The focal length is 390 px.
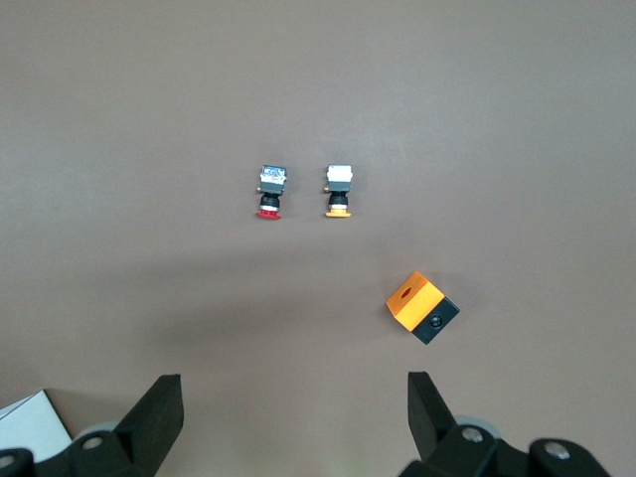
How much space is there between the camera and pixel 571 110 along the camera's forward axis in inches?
22.84

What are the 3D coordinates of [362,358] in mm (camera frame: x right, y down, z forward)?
(69, 195, 634)

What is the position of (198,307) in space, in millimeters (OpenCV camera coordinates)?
(-197, 109, 620)

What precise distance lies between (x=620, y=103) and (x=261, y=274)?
23.99 inches

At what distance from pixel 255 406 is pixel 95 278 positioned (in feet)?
1.100

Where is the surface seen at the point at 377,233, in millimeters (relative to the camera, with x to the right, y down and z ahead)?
(89, -11, 606)

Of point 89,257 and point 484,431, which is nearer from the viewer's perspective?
point 484,431

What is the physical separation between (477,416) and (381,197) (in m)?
0.409

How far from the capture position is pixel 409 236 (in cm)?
60.6

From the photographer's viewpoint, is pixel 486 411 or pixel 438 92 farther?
pixel 486 411

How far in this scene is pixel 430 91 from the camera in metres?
0.576

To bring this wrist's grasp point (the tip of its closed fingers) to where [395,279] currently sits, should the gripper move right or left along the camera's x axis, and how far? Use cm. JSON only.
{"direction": "right", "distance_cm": 13.0}

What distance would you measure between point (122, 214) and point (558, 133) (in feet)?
2.255

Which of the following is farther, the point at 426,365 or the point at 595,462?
the point at 426,365

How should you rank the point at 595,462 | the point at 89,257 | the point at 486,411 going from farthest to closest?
the point at 486,411 → the point at 89,257 → the point at 595,462

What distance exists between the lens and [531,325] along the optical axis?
627 mm

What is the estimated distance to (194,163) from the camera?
0.590 meters

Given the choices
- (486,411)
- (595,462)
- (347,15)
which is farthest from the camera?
(486,411)

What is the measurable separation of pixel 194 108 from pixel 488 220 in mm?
485

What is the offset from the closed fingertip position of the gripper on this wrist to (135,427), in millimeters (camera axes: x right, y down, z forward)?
(-45, -3, -49)

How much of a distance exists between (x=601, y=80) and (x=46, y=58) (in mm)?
833

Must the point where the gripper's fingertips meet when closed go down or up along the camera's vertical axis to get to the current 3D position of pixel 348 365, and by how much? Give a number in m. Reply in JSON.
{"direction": "down", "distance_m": 0.147}

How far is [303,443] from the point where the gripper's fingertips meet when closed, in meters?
0.570

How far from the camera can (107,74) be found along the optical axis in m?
0.571

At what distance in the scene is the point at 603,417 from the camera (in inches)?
25.55

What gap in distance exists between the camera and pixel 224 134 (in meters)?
0.584

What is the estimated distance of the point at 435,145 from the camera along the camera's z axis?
0.587m
